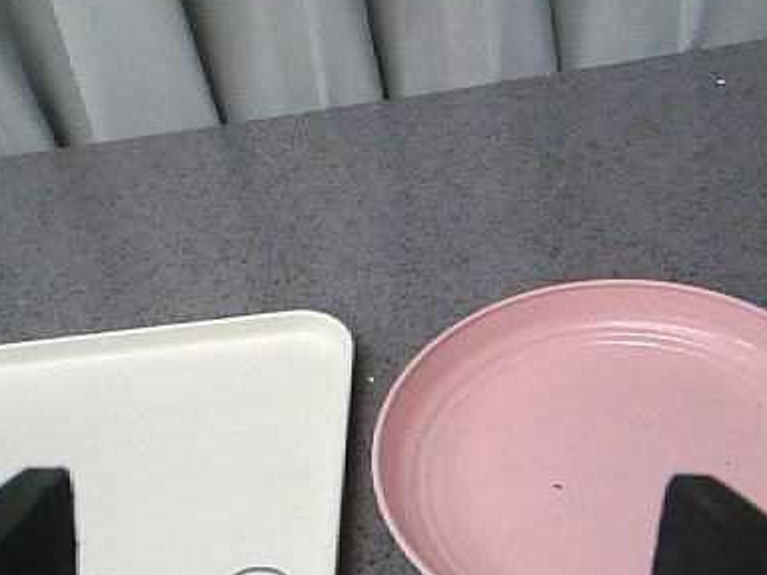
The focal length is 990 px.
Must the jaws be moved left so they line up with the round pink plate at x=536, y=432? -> nope
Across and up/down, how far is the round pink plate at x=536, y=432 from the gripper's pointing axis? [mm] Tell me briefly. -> It's 77 millimetres right and 143 millimetres down.
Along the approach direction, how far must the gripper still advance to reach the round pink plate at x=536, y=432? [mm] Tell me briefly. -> 287 millimetres along the approach axis.
